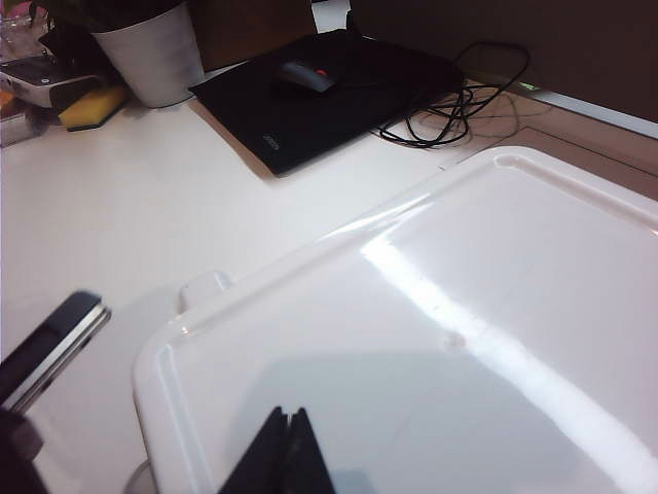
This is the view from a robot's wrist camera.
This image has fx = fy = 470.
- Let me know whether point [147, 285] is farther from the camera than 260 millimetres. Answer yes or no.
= yes
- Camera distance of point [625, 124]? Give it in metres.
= 0.445
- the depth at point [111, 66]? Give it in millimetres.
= 861
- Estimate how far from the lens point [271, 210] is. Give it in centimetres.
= 48.2
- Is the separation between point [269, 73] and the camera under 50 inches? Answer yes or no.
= yes
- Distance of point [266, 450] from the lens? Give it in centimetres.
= 8.4
